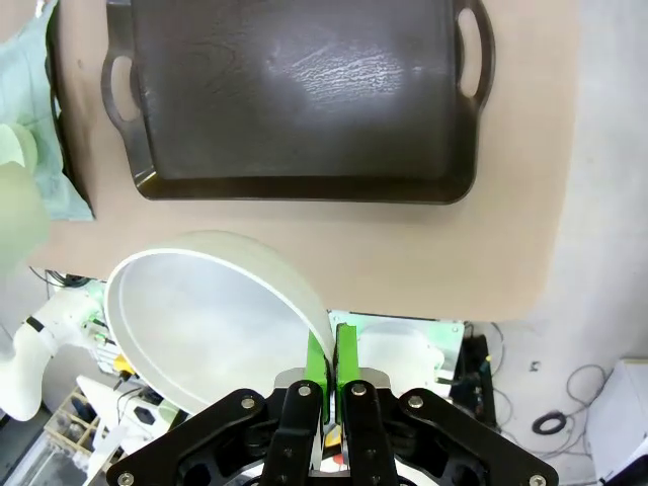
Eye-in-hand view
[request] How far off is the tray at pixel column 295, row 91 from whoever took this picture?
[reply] Roughly 13 inches.
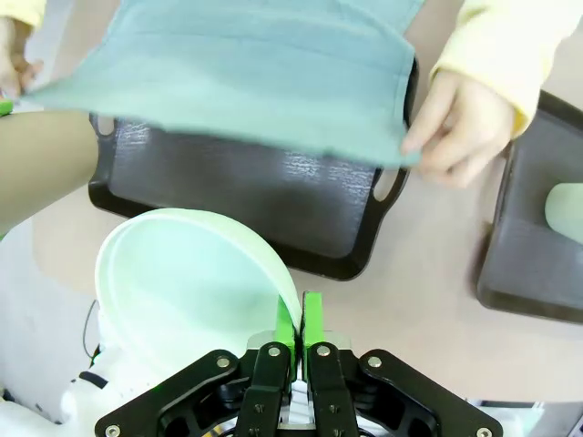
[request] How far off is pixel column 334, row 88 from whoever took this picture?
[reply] Roughly 14 inches.
